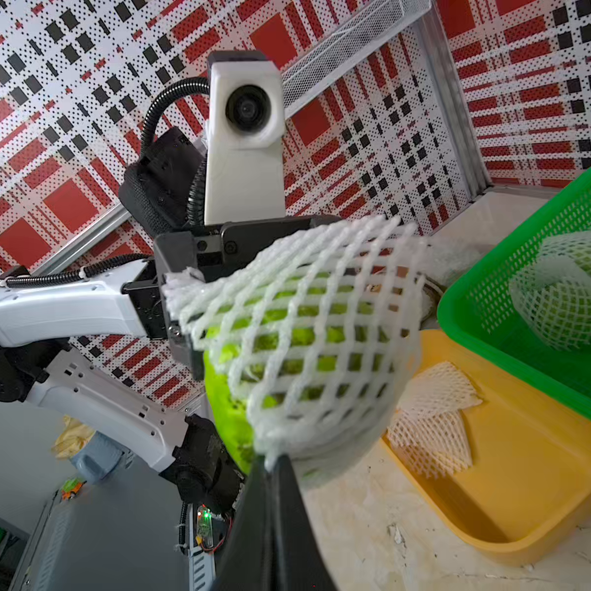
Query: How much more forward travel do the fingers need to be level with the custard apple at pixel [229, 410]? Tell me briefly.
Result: 0.3 inches.
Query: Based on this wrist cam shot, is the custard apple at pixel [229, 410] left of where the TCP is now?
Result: Yes.
